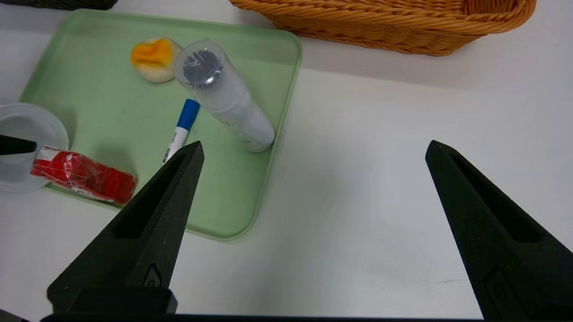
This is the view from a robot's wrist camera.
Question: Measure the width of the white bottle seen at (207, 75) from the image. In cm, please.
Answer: 3.6 cm

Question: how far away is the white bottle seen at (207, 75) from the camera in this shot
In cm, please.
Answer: 19.7 cm

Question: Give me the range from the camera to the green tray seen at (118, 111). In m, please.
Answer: 0.388 m

